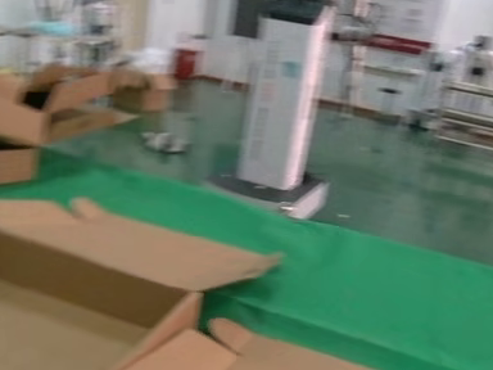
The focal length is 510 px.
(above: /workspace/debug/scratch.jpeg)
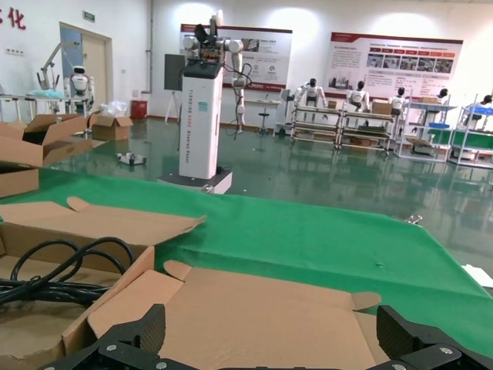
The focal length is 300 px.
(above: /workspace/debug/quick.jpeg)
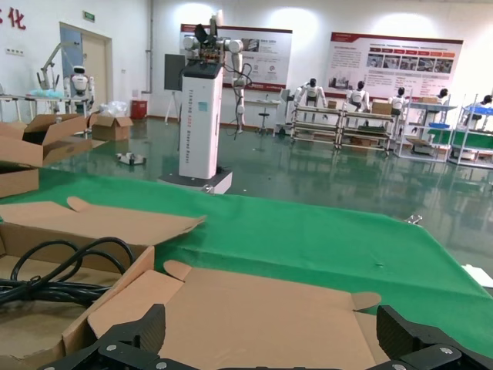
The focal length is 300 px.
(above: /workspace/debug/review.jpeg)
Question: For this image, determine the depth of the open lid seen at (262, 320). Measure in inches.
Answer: 14.5

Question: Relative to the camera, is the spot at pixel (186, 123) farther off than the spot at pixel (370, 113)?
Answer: no

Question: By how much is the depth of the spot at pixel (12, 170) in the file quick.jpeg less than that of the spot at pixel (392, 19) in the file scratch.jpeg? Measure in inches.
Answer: 220.3

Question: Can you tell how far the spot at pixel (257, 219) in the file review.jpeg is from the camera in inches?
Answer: 26.9

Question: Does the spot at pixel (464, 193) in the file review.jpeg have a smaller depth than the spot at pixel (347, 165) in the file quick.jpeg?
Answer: yes

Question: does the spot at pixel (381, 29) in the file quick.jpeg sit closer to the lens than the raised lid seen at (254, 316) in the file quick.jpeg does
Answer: no

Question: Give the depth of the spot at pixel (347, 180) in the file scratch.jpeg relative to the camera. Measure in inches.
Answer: 161.0

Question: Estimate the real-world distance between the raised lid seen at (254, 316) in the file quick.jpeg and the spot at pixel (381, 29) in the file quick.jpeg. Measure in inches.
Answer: 268.8

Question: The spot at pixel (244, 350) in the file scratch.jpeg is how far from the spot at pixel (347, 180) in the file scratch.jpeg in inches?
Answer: 147.1

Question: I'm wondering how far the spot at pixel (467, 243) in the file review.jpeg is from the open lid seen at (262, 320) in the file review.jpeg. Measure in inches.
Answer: 117.9

